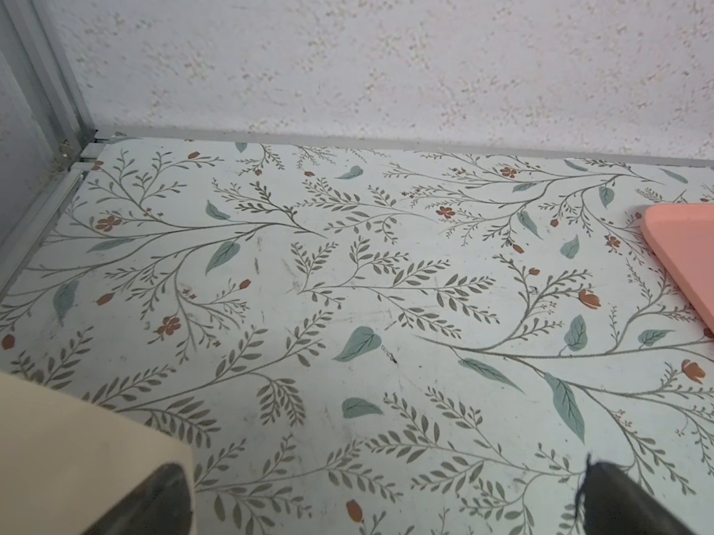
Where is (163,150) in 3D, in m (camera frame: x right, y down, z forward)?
(-0.170, -0.099, 0.387)

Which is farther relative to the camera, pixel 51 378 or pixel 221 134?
pixel 221 134

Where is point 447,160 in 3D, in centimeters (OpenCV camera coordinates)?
(8.8, -9.8, 39.6)

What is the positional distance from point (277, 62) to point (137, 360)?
10.73 inches

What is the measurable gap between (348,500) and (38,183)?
390 millimetres

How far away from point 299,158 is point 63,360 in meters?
0.224

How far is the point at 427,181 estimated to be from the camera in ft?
1.236

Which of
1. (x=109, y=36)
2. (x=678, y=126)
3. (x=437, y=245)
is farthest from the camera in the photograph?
(x=678, y=126)

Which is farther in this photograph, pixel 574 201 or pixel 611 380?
pixel 574 201

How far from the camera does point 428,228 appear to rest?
0.338 metres

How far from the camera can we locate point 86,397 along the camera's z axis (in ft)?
0.796

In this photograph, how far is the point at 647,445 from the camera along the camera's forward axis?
0.229 m

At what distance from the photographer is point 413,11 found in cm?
36.2

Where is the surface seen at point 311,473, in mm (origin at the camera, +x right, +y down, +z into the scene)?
(-22, 97, 219)

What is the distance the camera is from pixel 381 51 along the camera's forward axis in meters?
0.386

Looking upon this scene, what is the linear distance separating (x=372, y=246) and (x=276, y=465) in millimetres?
157

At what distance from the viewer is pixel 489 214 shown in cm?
35.1

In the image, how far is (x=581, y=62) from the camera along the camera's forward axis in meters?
0.391

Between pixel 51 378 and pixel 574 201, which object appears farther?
pixel 574 201

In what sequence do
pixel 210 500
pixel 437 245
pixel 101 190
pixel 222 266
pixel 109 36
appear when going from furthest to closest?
pixel 109 36 → pixel 101 190 → pixel 437 245 → pixel 222 266 → pixel 210 500

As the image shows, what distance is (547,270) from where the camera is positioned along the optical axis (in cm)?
31.3

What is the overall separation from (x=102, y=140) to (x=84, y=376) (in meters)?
0.266

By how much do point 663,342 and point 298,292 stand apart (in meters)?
0.253
